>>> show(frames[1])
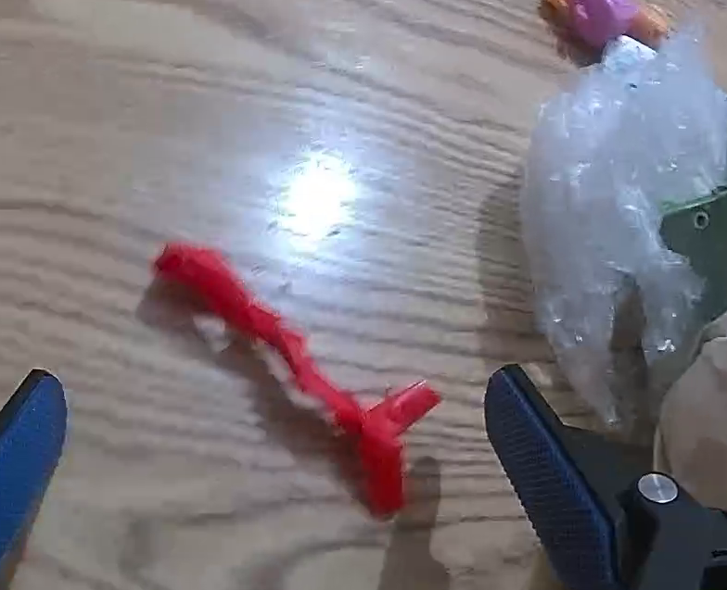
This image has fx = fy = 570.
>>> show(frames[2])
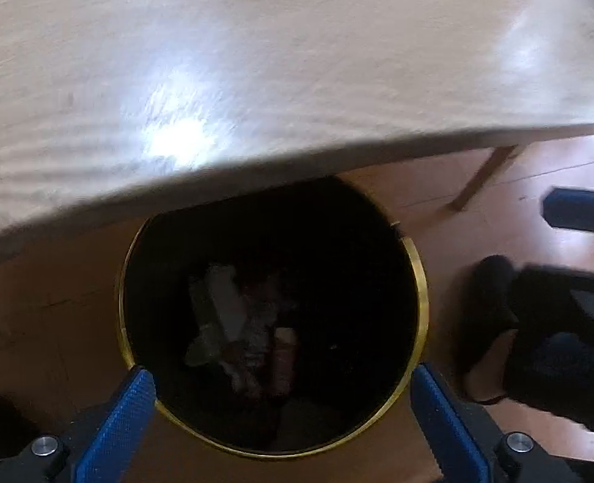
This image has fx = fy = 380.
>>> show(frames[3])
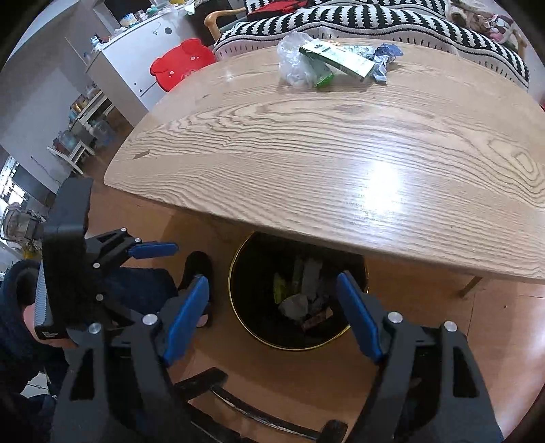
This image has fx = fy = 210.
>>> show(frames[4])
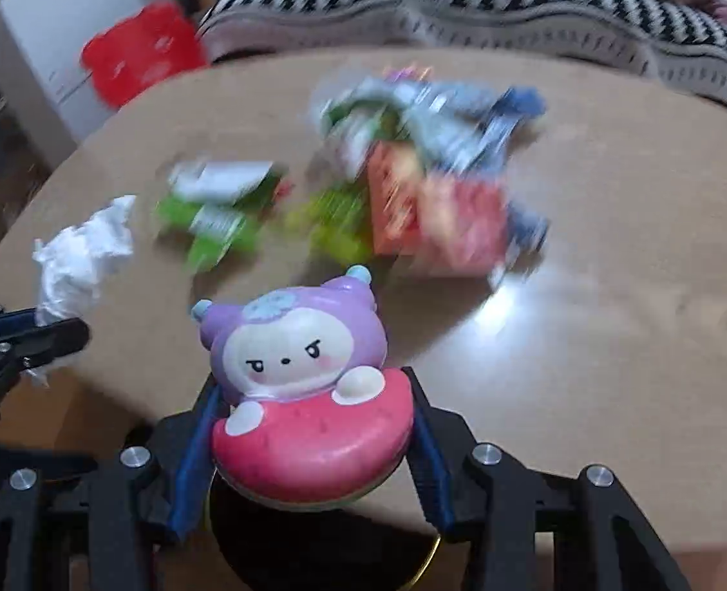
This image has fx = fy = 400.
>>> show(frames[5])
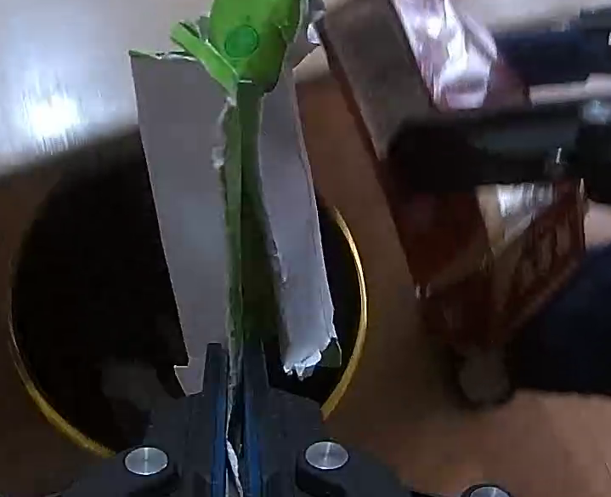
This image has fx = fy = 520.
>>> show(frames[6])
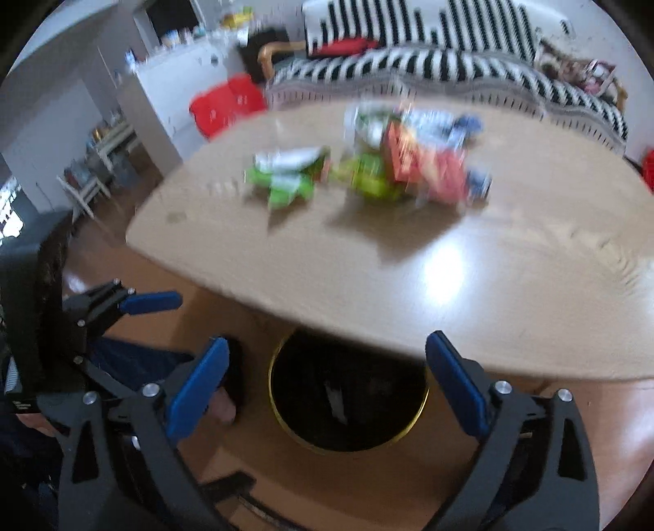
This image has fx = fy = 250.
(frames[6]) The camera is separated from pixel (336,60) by 81.8 centimeters.
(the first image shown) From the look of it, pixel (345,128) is 16.5 centimeters from the camera.
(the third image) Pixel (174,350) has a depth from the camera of 6.4 centimeters.
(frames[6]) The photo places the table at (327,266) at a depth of 23.1 centimeters.
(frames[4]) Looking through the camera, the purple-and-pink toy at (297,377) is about 9.8 centimeters away.
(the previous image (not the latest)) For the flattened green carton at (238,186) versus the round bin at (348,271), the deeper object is the round bin.
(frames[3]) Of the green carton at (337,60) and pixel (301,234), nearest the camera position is pixel (301,234).
